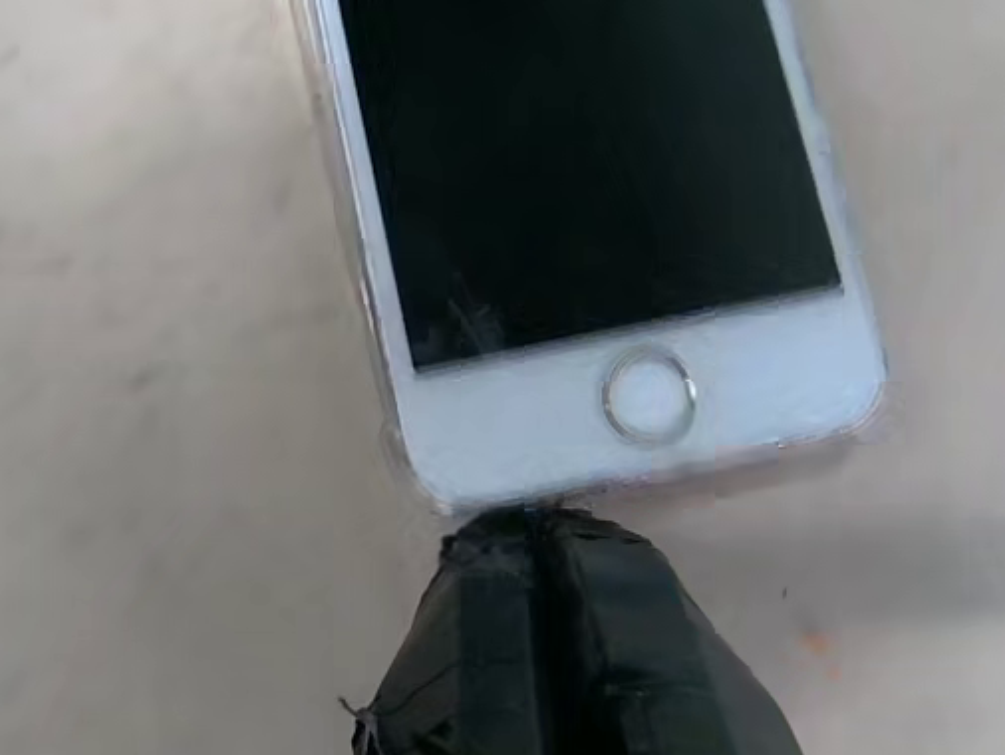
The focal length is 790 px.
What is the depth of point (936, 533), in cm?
10.2
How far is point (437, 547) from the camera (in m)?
0.101
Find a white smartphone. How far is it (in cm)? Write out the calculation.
Location: (612, 277)
Opposite edges: (360, 266), (833, 168)
Apparent size = √((833 − 360)² + (266 − 168)²) = 483 px
Physical size ≈ 6.0 cm
Distance = focal length × physical size ÷ apparent size = 790 × 6.0 ÷ 483 = 9.8 cm
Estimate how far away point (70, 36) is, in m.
0.105
